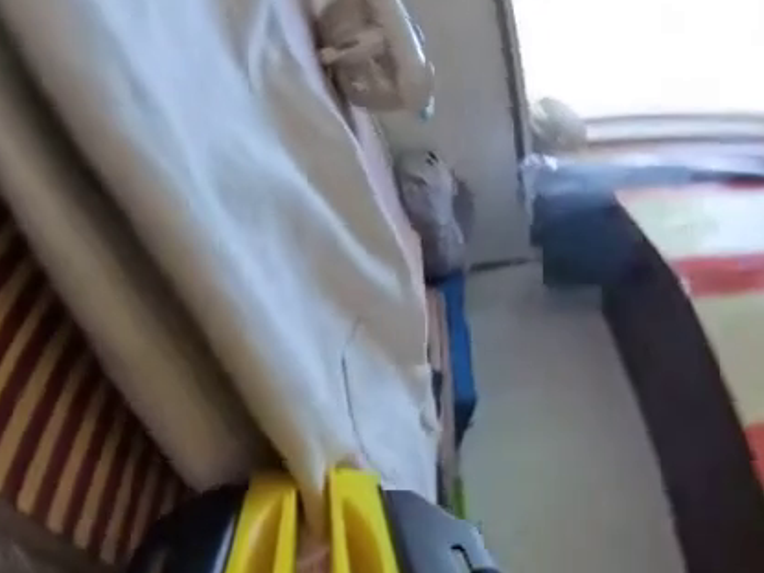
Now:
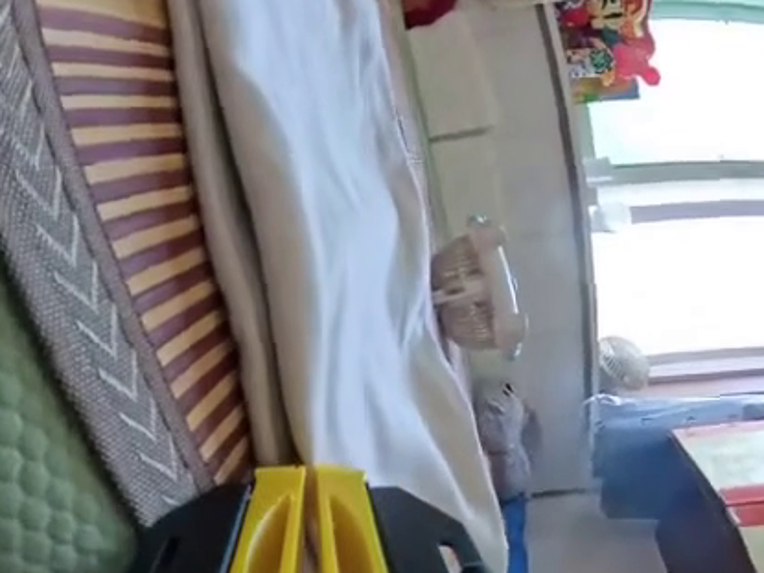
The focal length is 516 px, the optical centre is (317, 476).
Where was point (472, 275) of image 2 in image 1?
[366, 26]
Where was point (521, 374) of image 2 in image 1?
[444, 140]
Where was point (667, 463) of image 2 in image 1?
[612, 231]
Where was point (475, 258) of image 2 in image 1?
[368, 8]
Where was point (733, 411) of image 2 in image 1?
[679, 176]
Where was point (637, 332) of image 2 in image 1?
[571, 94]
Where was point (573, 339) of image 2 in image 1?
[498, 100]
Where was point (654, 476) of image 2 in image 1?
[599, 244]
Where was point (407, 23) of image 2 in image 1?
out of view
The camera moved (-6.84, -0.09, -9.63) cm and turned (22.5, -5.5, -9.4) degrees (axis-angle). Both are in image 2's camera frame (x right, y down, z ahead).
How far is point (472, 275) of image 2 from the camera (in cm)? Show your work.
Same point in image 1: (366, 26)
Lens distortion: too large to triangulate
Estimated depth ≈ 106.9 cm
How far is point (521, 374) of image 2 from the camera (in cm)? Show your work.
Same point in image 1: (444, 140)
Lens distortion: too large to triangulate
Estimated depth ≈ 211.9 cm
